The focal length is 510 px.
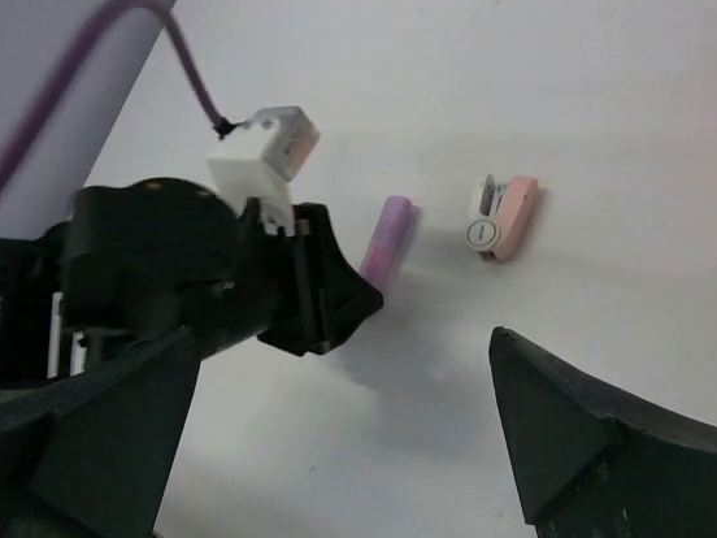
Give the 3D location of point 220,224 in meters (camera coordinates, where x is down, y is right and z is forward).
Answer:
(-0.020, -0.060, 0.224)

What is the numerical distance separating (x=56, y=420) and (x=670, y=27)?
44.7 centimetres

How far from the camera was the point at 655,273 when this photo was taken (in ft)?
1.03

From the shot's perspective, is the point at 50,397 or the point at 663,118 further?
the point at 663,118

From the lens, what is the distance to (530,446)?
11.3cm

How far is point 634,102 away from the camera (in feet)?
1.19

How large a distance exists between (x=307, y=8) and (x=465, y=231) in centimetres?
39.1

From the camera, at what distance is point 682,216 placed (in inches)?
12.55

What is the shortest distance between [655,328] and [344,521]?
24.4 centimetres

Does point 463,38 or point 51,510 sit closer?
point 51,510

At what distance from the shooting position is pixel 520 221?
35.7 centimetres

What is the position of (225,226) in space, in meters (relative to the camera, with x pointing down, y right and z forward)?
(-0.018, -0.058, 0.224)

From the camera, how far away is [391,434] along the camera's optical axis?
0.36 metres

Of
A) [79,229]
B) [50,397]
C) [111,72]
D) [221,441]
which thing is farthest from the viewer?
[111,72]

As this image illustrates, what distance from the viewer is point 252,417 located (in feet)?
1.43

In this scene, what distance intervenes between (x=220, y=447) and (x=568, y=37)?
45.2cm

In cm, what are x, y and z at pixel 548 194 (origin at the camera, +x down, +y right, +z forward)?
(-5.4, 13.9, 37.0)

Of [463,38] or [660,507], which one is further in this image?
[463,38]

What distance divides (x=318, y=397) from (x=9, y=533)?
34.5 centimetres

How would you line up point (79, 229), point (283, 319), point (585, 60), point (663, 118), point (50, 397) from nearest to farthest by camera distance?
point (50, 397) → point (79, 229) → point (283, 319) → point (663, 118) → point (585, 60)

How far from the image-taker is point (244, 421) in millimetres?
438

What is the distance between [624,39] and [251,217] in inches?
12.36

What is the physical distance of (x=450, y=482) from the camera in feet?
1.09
